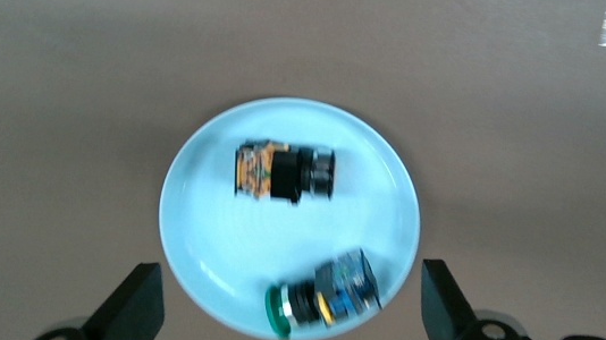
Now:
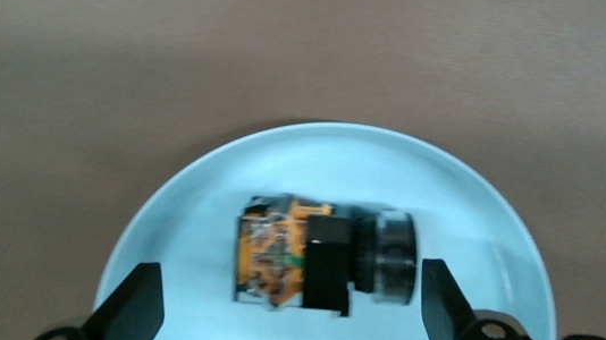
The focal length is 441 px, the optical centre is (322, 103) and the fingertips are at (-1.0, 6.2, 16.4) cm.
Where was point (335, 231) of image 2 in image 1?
[289, 159]
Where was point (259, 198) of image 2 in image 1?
[250, 140]
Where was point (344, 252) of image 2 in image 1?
[294, 170]
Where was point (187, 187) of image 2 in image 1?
[209, 132]
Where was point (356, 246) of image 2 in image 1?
[301, 167]
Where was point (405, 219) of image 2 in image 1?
[330, 154]
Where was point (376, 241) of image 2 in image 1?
[312, 165]
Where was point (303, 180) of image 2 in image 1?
[275, 130]
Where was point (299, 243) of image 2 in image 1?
[269, 165]
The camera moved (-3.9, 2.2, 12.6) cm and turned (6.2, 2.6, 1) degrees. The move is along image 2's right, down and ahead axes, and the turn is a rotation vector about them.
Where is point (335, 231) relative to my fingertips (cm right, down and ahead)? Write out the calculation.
Match in image 1: (289, 159)
Lens distortion: small
Corrected for the turn = (289, 159) rotated by (-6.2, -2.6, -1) degrees = (269, 209)
Disparity in x = 269 - 335 = -66 px
Pixels from centre = 269 - 322 = -53 px
Depth = (focal length · move right - pixels from centre · move ahead) / disparity = (441 · (-3.9) - (-53) · 12.6) / (-66) = (-1719.9 - (-667.8)) / (-66) = -1052.1 / (-66) = 15.9 cm
Right of the camera = (x - centre x) · depth / focal length = (335 - 322) · 15.9 / 441 = 0.5 cm
Down from the camera = (y - centre y) · depth / focal length = (231 - 103) · 15.9 / 441 = 4.6 cm
Offset = (right, down, depth) - fingertips = (0.5, 4.6, 15.9) - (-1.0, 6.2, 16.4) = (1.5, -1.6, -0.5) cm
Would the fingertips close on that exact spot? maybe
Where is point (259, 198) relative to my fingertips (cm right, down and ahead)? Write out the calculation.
Match in image 1: (250, 140)
Lens distortion: small
Corrected for the turn = (250, 140) rotated by (-6.2, -2.6, -1) degrees = (229, 191)
Disparity in x = 229 - 259 = -30 px
Pixels from centre = 229 - 322 = -93 px
Depth = (focal length · move right - pixels from centre · move ahead) / disparity = (441 · (-3.9) - (-93) · 12.6) / (-30) = (-1719.9 - (-1171.8)) / (-30) = -548.1 / (-30) = 18.3 cm
Right of the camera = (x - centre x) · depth / focal length = (259 - 322) · 18.3 / 441 = -2.6 cm
Down from the camera = (y - centre y) · depth / focal length = (198 - 103) · 18.3 / 441 = 3.9 cm
Offset = (right, down, depth) - fingertips = (-2.6, 3.9, 18.3) - (-1.0, 6.2, 16.4) = (-1.6, -2.3, 1.9) cm
Would the fingertips close on that exact spot? no
